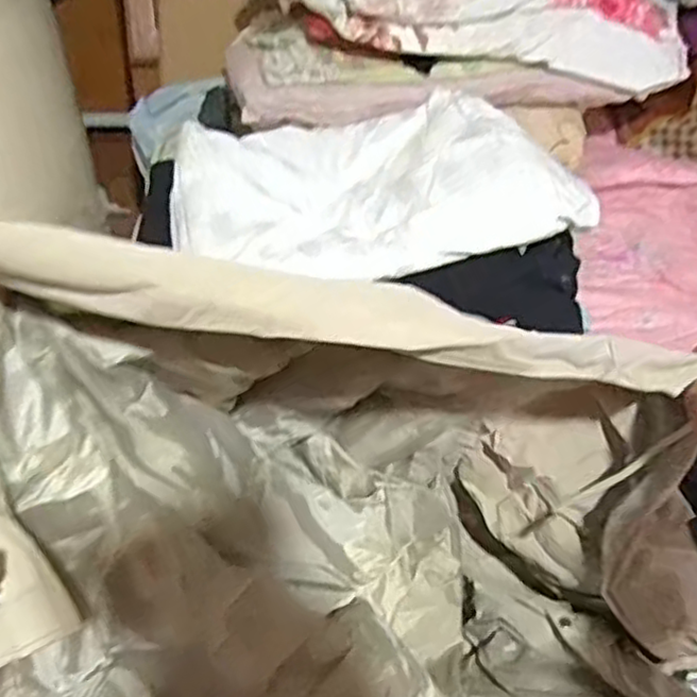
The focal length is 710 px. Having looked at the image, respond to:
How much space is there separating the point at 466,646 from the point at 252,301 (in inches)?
19.35

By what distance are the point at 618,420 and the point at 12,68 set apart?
1261 millimetres

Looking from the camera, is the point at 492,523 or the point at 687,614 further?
the point at 492,523

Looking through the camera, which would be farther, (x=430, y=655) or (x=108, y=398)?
(x=430, y=655)

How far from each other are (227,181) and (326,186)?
15.6 centimetres

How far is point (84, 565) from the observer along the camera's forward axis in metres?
0.321

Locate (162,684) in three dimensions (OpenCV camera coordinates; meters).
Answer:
(-0.123, 0.222, 0.424)

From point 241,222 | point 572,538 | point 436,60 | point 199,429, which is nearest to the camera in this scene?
point 199,429

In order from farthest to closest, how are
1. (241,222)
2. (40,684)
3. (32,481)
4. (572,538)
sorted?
(241,222) > (572,538) > (40,684) > (32,481)

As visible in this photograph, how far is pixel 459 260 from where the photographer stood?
1.014 metres

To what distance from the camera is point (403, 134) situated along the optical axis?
46.24 inches

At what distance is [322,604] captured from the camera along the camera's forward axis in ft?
1.838

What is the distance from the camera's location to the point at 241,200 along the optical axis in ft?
3.406

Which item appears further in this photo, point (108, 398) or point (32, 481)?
point (108, 398)

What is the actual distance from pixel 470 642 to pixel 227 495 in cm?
34.6

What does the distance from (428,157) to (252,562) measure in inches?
29.50

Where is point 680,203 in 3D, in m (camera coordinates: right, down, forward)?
(0.531, -0.208, 1.335)

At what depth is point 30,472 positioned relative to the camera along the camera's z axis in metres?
0.293

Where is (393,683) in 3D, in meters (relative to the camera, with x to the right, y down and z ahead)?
(0.034, 0.248, 0.490)

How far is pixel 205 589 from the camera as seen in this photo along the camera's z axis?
0.391 metres

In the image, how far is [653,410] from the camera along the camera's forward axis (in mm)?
587

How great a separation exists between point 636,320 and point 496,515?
594mm

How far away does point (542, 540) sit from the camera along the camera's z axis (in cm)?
64.3
